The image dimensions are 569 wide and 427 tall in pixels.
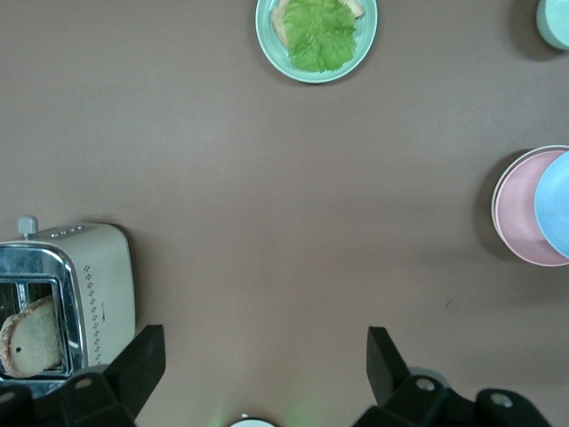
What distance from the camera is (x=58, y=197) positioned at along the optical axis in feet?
2.12

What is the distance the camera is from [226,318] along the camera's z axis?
67.6 cm

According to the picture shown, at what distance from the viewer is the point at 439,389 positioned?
10.4 cm

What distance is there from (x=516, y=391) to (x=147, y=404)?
0.75 m

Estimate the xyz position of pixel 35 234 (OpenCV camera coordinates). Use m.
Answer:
(-0.397, 0.027, 0.538)

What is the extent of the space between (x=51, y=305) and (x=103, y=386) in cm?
50.4

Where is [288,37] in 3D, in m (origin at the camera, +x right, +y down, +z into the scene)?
(0.002, -0.294, 0.561)

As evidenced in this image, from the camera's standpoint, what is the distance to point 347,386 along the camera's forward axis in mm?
691

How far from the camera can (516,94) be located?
59.0 cm

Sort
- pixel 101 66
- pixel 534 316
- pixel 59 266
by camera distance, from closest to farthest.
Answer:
pixel 59 266 < pixel 101 66 < pixel 534 316

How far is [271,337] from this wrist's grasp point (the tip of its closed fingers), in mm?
545

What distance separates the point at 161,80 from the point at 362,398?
0.72 m

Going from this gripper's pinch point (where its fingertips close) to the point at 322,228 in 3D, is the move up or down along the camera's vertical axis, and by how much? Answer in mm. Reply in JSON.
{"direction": "up", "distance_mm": 42}

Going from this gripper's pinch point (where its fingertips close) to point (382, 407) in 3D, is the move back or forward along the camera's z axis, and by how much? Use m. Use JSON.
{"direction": "back", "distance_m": 0.072}

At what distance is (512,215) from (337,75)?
0.39 m

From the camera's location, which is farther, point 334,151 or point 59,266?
point 334,151

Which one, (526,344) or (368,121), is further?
(526,344)

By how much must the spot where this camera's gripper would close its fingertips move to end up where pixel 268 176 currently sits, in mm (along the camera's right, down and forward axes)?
(-25, -136, 463)

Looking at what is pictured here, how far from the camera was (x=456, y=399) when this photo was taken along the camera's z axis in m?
0.11

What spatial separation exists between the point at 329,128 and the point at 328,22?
0.17 meters

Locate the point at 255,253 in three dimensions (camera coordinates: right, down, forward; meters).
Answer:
(-0.060, 0.069, 0.653)

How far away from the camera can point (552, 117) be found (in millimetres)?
594

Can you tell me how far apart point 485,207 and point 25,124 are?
856 mm

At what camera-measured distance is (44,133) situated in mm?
629

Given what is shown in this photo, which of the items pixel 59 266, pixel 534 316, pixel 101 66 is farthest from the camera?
pixel 534 316

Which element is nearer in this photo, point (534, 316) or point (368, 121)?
point (368, 121)

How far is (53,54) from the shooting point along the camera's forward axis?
0.60 m
